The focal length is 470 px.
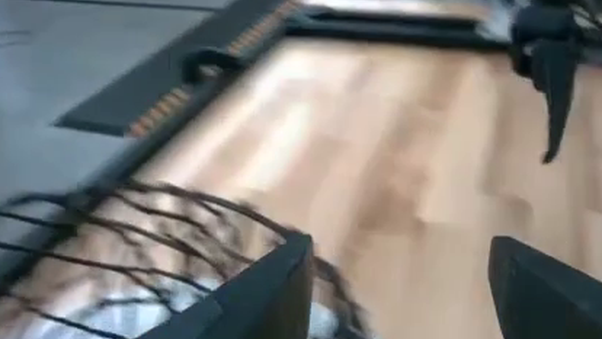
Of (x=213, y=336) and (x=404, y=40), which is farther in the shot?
(x=404, y=40)

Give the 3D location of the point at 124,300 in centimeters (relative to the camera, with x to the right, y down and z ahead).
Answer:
(-14.2, 10.7, 40.2)

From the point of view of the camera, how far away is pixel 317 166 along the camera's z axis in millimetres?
504

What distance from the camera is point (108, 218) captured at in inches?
18.97

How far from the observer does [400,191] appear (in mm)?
457

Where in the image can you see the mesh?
[109,256]

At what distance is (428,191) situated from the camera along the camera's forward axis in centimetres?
44.9

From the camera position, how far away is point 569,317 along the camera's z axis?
2.66 inches

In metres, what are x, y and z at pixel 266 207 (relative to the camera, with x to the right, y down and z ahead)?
(-0.031, 0.036, 0.459)

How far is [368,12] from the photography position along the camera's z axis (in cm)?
75.7

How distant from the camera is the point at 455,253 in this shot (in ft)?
1.249

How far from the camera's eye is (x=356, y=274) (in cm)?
38.1

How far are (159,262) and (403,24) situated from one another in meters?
0.514

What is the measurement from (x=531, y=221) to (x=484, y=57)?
13.79 inches

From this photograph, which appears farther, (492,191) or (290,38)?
(290,38)

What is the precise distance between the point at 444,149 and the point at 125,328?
344 mm
